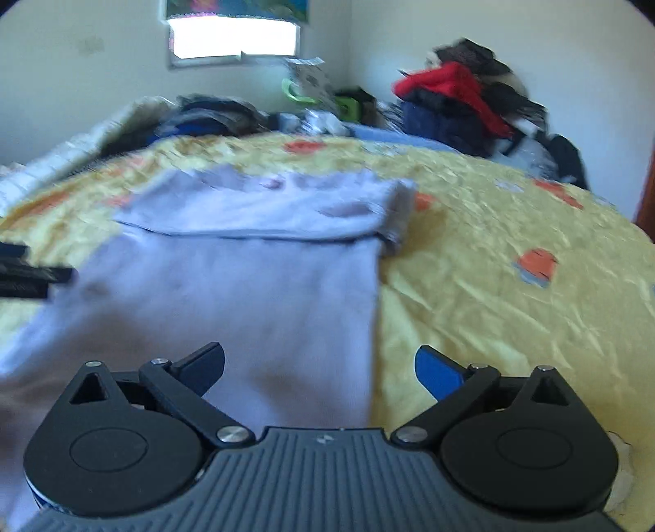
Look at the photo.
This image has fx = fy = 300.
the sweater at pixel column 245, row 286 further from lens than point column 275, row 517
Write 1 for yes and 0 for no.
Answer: 1
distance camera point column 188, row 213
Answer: around 32.8 centimeters
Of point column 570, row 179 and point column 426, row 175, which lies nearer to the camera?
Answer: point column 426, row 175
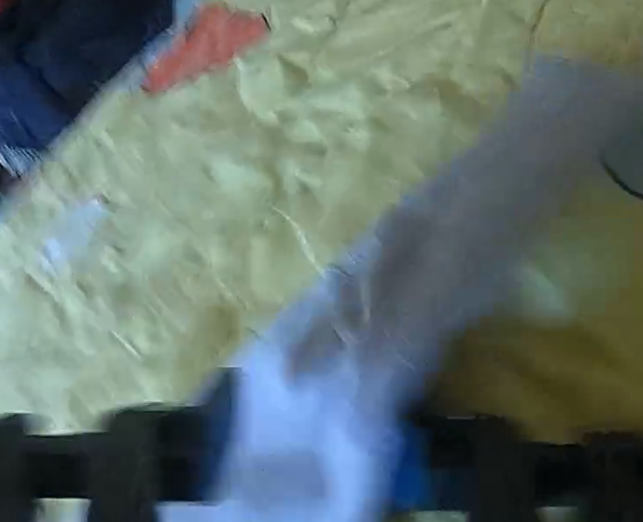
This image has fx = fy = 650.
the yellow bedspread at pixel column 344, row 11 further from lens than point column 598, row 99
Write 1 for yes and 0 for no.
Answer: 1
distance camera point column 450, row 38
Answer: around 22.2 centimeters
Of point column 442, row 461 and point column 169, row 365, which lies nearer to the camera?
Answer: point column 442, row 461
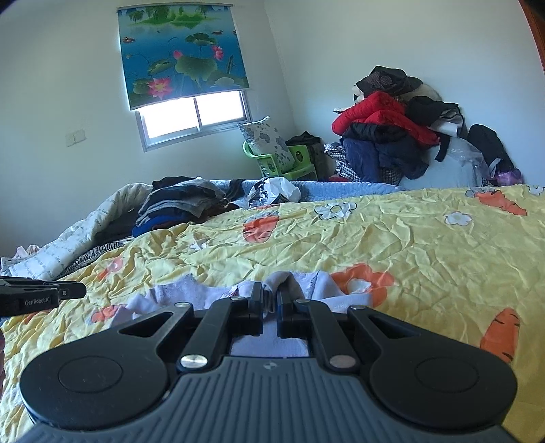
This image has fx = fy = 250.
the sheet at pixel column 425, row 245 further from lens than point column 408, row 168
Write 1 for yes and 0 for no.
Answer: 0
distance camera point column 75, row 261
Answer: around 77.6 centimeters
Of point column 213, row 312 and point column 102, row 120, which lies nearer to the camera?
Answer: point column 213, row 312
